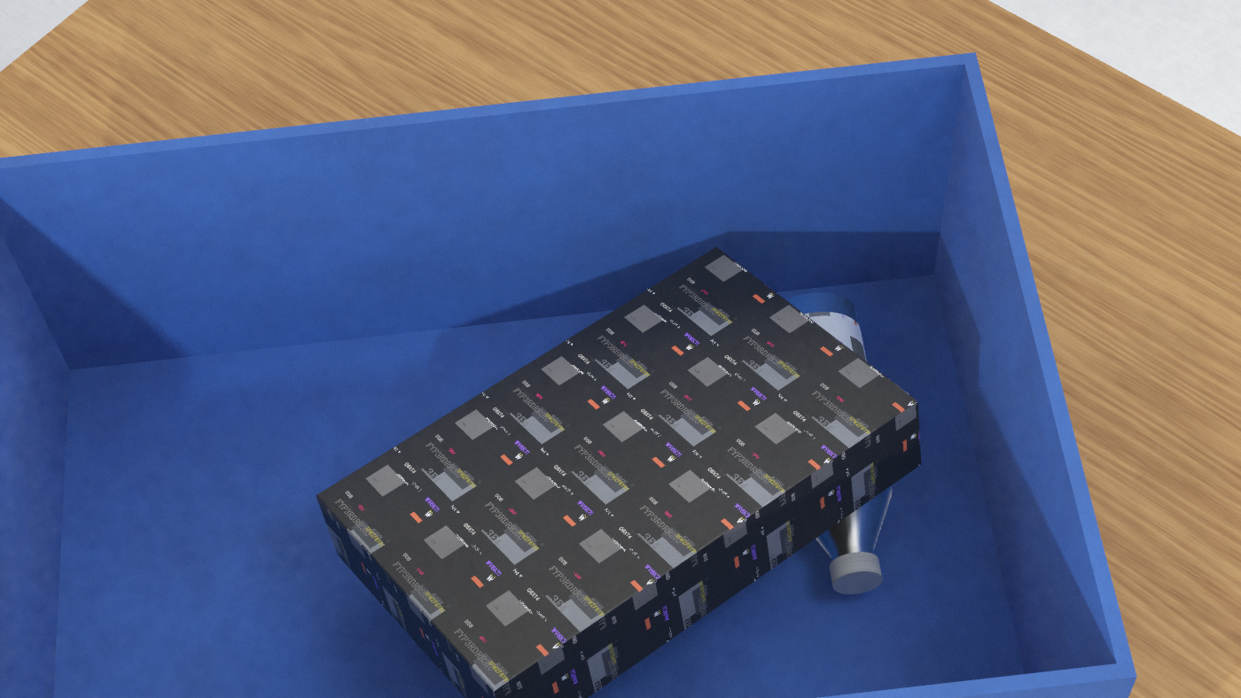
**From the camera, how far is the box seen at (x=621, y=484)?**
1.18 metres

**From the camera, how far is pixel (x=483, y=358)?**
1.38 metres

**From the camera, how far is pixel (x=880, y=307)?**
1.38 metres

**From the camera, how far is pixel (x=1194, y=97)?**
2.61 metres

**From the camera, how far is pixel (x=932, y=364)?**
1.36 metres

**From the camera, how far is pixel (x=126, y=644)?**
1.27 metres

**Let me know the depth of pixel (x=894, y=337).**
1.37 metres

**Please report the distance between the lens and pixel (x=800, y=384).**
1.22 metres

